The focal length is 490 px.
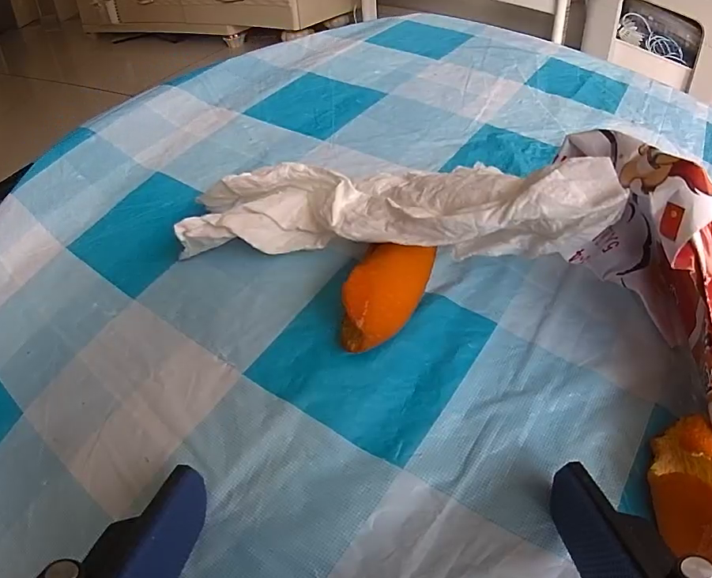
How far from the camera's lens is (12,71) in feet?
6.842

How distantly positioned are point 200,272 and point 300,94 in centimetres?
13.5

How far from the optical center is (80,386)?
0.138 meters

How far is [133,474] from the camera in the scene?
118mm

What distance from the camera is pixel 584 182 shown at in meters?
0.105

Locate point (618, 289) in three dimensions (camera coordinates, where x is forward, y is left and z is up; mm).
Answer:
(152, -91, 2)

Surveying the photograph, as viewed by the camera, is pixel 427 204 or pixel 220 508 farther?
pixel 427 204

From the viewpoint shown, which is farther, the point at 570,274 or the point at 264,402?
the point at 570,274

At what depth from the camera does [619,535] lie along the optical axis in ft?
0.231

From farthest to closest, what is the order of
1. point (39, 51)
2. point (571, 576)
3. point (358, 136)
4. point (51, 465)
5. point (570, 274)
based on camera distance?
point (39, 51) > point (358, 136) > point (570, 274) > point (51, 465) > point (571, 576)

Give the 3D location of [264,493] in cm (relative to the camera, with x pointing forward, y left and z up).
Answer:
(11.3, 2.4, -5.1)

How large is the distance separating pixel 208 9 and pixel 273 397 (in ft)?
5.702

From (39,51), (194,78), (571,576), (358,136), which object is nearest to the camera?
(571,576)

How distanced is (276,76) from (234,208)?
5.77 inches

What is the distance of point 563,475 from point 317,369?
74 mm

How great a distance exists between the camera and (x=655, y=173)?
0.317 feet

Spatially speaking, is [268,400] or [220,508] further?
[268,400]

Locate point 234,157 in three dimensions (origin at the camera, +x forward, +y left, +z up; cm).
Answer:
(21.5, 5.6, 6.2)

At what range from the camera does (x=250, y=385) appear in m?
0.136

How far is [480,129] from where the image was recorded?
0.221m

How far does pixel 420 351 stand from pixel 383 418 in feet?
0.080

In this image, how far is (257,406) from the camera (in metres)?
0.131

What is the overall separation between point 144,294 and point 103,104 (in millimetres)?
1561
